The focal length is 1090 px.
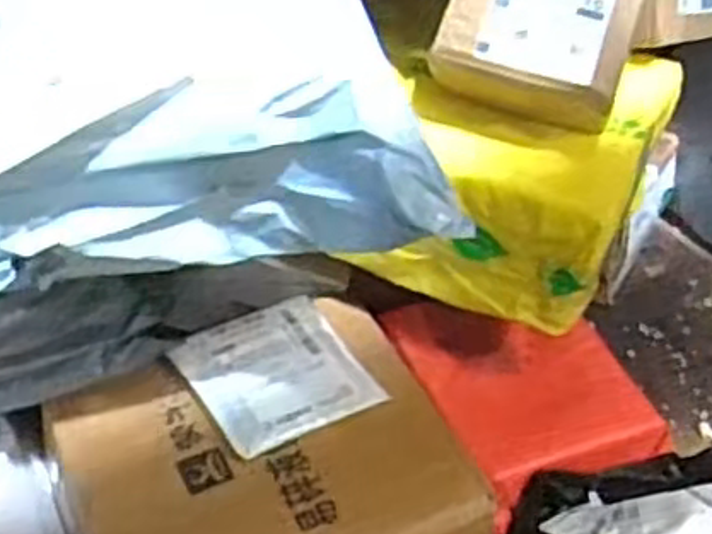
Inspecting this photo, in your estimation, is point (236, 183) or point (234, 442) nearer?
point (236, 183)

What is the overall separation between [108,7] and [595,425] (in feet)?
1.44

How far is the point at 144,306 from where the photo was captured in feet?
2.56

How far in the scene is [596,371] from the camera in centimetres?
81.2

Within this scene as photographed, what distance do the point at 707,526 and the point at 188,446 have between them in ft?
1.09

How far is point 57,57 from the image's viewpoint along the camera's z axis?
0.58 metres

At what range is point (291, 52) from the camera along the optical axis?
0.59 m

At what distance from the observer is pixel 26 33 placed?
1.964 ft

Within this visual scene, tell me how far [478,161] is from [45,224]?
0.894ft

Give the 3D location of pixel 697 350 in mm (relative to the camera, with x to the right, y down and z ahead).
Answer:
(302, 74, 965)

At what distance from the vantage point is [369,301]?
83.8 cm

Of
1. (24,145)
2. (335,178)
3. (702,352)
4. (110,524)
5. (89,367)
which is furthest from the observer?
(702,352)

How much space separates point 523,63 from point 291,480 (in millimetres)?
302

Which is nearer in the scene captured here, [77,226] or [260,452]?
[77,226]

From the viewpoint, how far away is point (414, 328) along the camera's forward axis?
2.693 feet

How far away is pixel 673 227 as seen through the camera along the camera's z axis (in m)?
1.07

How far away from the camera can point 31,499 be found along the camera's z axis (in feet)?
2.38

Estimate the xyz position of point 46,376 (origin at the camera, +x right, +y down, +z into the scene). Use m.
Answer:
(-0.208, 0.073, 0.741)

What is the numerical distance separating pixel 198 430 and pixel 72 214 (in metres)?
0.21

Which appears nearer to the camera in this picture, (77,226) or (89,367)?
(77,226)

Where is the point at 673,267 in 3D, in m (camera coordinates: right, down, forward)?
(0.302, 0.000, 1.033)

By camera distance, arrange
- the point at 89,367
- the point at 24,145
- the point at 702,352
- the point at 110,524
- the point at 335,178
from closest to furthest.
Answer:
the point at 24,145
the point at 335,178
the point at 110,524
the point at 89,367
the point at 702,352

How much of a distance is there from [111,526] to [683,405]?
47.5 cm
